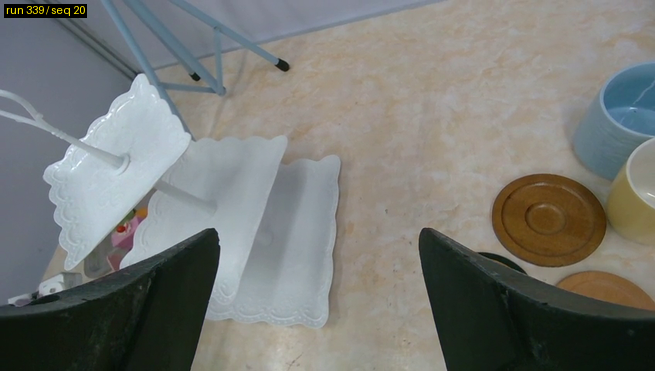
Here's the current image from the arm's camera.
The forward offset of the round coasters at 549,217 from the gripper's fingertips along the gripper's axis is 14 centimeters.
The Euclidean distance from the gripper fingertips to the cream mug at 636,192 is 30 centimeters.
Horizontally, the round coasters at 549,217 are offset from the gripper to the right.
